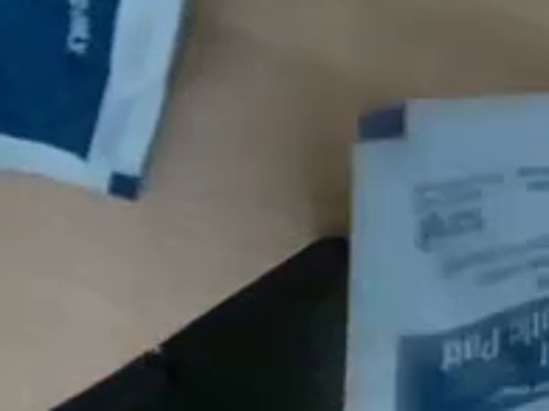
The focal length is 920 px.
Input: Compared with the surface at (159, 305), is the surface at (66, 108) farther from the camera? (yes/no)
Output: no
Input: Give the depth of the surface at (12, 23) relative to the camera.
Output: about 92 mm
Input: What's the z-distance of the surface at (40, 175) from the camera?
Output: about 108 mm
